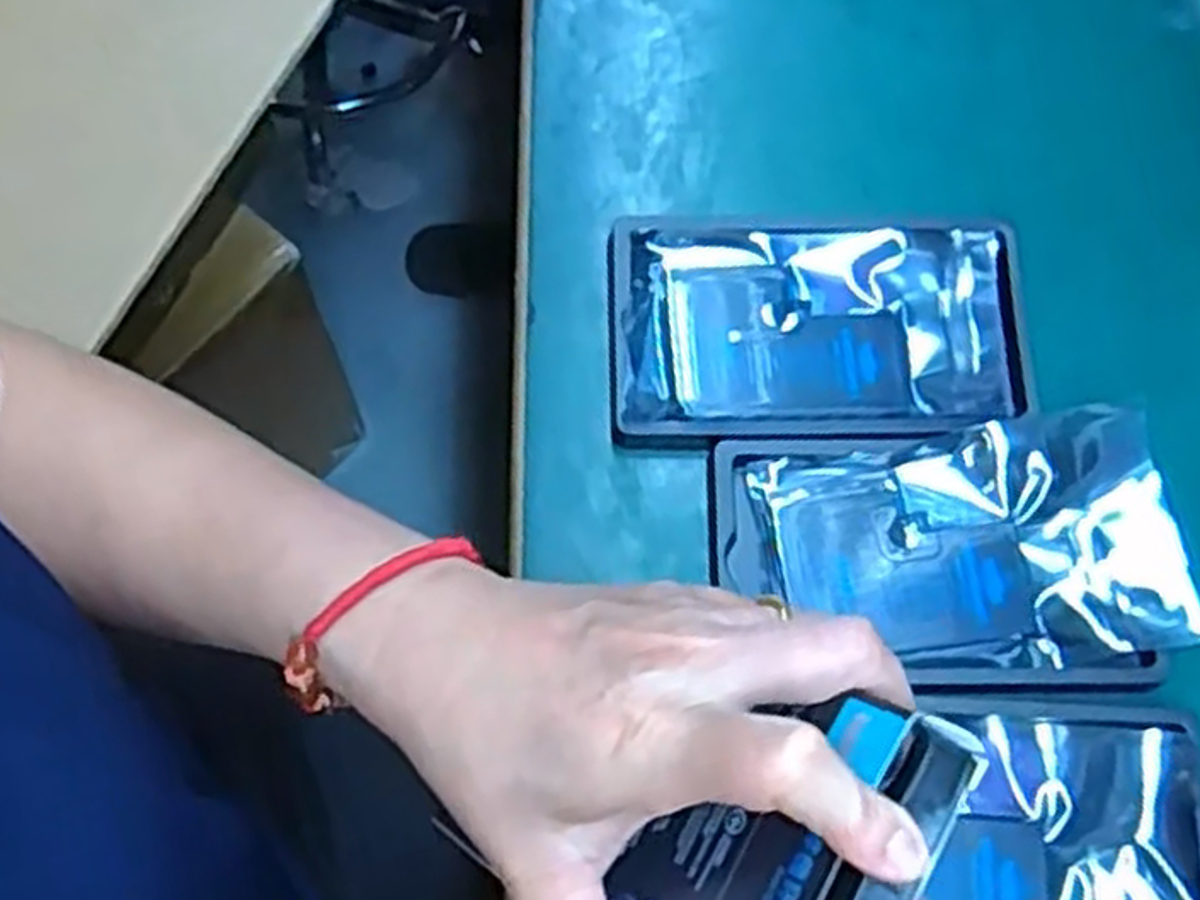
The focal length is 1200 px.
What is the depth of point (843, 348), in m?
0.460
